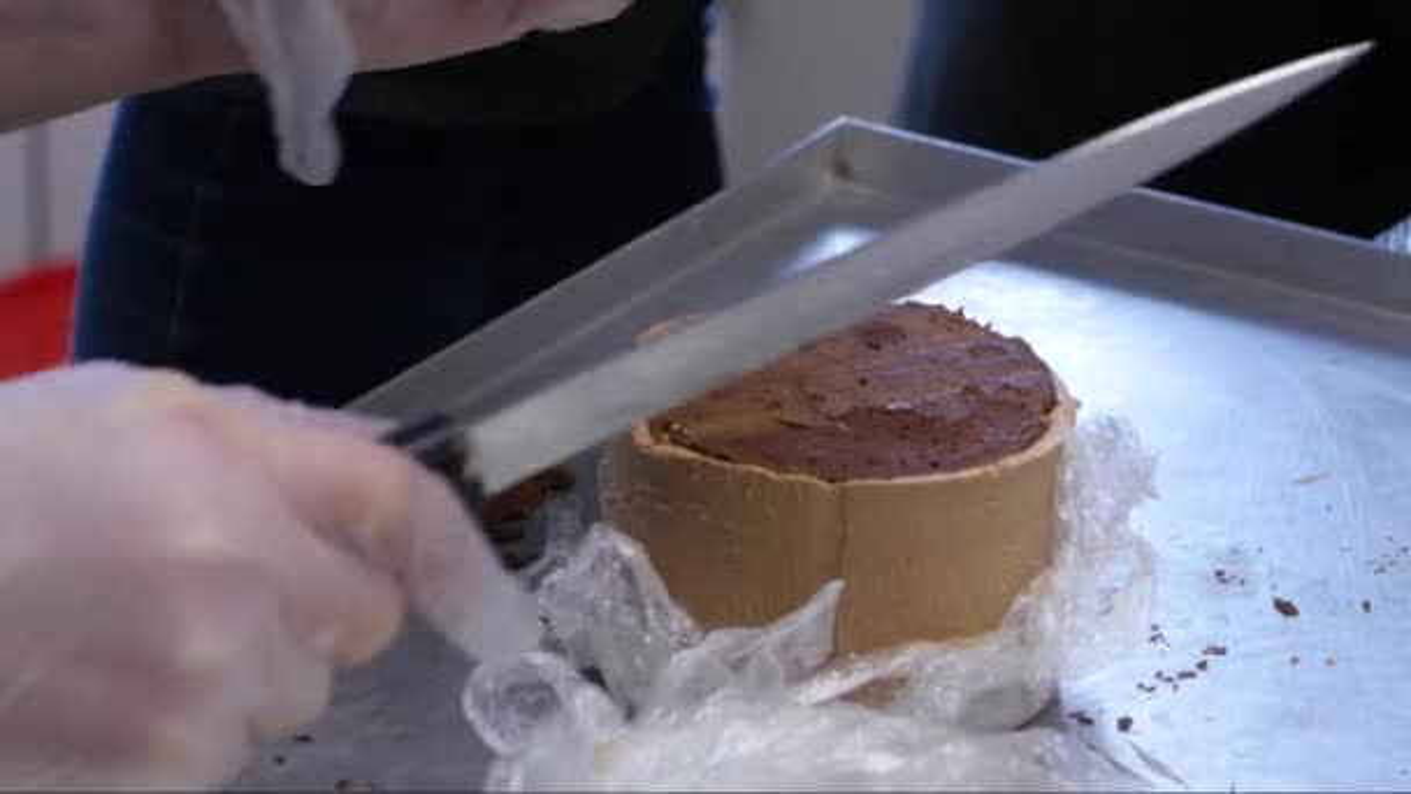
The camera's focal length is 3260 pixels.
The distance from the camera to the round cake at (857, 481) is 1081 mm.
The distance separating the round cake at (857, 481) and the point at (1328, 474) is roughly 289 mm.
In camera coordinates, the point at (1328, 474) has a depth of 1294 mm.
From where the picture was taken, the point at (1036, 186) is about 1060 mm away.
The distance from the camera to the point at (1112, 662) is 1155 mm.
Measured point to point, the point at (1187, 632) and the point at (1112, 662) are 41 mm apart.
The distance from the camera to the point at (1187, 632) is 1181 mm.
